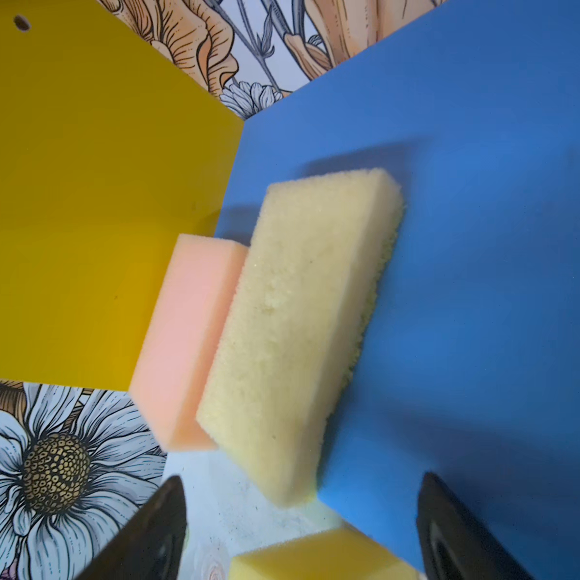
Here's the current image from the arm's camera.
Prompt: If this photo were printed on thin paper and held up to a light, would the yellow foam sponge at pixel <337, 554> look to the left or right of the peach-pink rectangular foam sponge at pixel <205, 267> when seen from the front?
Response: Right.

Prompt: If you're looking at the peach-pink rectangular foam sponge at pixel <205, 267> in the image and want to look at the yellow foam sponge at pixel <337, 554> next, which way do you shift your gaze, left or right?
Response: Right.

